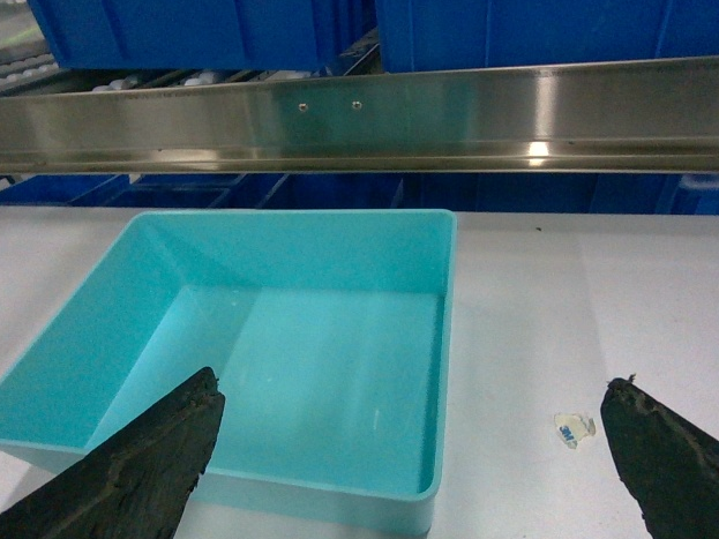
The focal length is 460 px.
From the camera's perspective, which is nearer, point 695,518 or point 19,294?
point 695,518

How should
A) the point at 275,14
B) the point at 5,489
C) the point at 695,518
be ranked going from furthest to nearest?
the point at 275,14 → the point at 5,489 → the point at 695,518

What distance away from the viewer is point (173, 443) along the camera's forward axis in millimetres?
81

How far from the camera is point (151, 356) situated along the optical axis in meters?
0.451

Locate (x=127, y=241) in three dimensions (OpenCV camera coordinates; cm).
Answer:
(-21.8, -2.6, 43.7)

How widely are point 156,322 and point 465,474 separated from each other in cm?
33.3

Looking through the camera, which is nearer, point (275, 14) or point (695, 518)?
point (695, 518)

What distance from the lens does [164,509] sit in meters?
0.079

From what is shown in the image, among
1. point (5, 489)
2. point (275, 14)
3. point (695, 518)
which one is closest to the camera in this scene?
point (695, 518)

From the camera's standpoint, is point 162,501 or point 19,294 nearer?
point 162,501

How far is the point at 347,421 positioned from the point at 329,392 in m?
0.033

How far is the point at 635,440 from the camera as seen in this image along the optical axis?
3.41 inches

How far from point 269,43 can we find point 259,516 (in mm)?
531

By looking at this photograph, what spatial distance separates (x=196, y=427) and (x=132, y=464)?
0.059 feet

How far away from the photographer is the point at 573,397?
36.0cm

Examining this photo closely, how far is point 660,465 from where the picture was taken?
0.080 meters

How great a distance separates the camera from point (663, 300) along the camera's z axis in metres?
0.418

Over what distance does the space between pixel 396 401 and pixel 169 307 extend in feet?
0.880

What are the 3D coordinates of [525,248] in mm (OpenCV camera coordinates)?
(177, -22, 489)

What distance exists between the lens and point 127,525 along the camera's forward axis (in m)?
0.070

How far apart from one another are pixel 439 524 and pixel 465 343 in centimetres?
15.5

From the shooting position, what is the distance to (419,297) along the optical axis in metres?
0.452

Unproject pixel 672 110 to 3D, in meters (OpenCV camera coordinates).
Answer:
(0.267, -0.136, 0.390)
